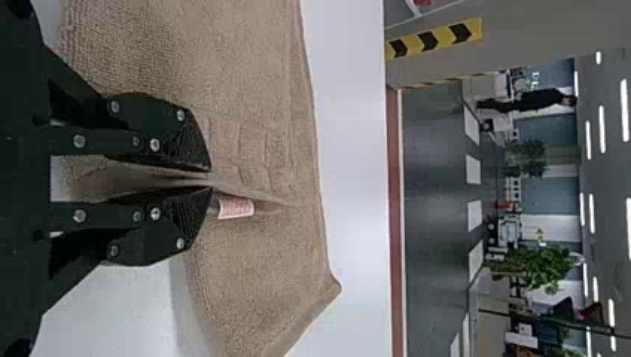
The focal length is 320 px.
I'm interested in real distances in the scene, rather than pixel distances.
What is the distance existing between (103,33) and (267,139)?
137 millimetres

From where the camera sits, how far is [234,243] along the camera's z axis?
0.254 m

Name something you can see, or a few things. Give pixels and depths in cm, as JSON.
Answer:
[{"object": "small tag", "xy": [235, 207], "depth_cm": 24.2}, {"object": "towel", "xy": [244, 290], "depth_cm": 25.9}]

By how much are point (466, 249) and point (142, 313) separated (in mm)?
6319

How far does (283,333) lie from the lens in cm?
28.3

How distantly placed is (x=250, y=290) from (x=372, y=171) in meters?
0.281

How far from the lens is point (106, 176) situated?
0.597 feet

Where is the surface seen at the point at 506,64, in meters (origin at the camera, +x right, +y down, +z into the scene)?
(1.353, -0.817, 2.328)

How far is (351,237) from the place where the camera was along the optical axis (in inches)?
16.86

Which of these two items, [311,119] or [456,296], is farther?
[456,296]

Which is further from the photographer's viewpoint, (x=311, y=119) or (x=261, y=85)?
(x=311, y=119)

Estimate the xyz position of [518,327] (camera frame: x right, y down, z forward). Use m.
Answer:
(6.563, 4.999, 10.595)

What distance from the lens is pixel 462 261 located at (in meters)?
5.385

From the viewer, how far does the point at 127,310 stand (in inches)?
7.46

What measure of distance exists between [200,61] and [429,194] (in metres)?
3.974

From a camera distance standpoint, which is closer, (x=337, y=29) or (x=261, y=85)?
(x=261, y=85)

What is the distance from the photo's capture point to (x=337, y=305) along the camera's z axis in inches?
15.38

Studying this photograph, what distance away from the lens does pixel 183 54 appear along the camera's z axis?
0.722 ft
